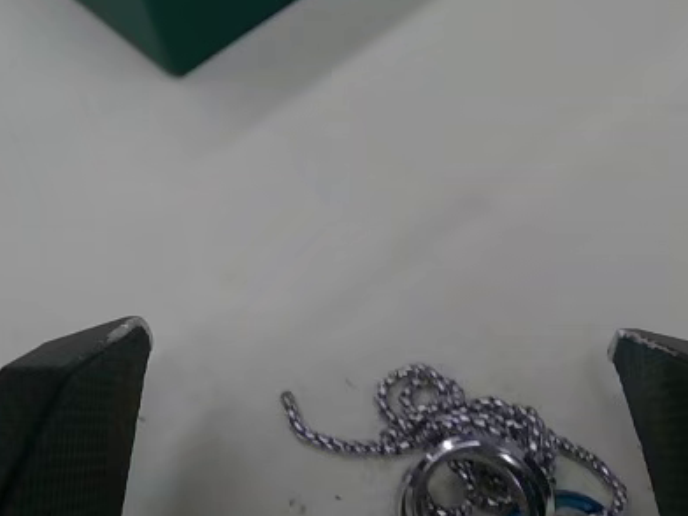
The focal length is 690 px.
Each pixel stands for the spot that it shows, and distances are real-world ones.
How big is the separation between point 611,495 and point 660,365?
23 mm

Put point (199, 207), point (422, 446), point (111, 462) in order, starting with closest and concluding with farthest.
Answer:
point (111, 462), point (422, 446), point (199, 207)

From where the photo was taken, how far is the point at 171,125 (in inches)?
5.99

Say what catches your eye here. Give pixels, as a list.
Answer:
- chains (487,478)

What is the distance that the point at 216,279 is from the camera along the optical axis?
12.7cm

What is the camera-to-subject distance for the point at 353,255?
0.13 meters

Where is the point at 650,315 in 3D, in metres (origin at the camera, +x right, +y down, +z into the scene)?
(0.052, 0.010, 0.117)

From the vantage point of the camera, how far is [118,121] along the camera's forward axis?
0.15m

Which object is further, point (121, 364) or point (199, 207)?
point (199, 207)

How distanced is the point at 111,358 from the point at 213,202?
5.7cm

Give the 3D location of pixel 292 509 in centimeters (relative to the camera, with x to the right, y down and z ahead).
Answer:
(-0.8, 3.9, 10.3)

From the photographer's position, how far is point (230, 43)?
16.5cm

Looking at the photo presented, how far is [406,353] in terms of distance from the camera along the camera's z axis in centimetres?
11.7

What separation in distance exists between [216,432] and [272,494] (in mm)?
14

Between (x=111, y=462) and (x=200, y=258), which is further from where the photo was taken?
(x=200, y=258)

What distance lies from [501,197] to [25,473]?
0.322ft

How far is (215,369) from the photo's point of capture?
11.7cm

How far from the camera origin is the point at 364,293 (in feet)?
0.41
